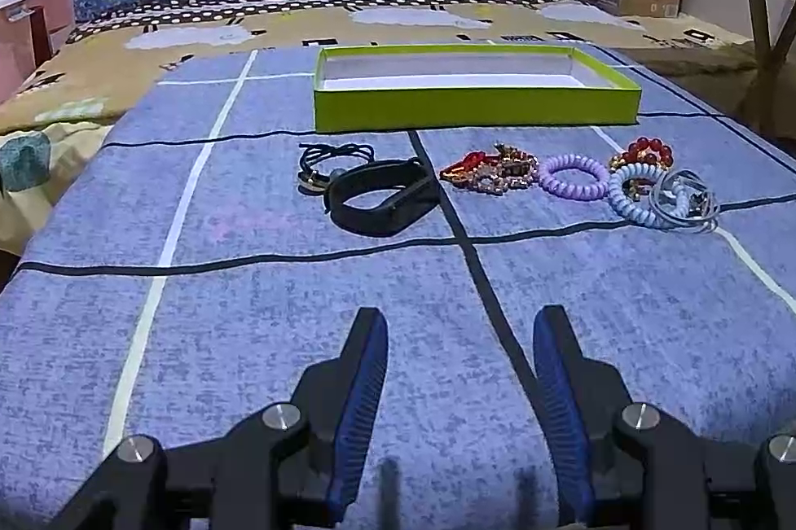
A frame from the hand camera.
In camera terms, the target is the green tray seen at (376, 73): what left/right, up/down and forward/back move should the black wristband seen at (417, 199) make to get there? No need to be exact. left: 61 mm / up: 125 mm / forward: 222 mm
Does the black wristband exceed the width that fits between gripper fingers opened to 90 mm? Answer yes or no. no
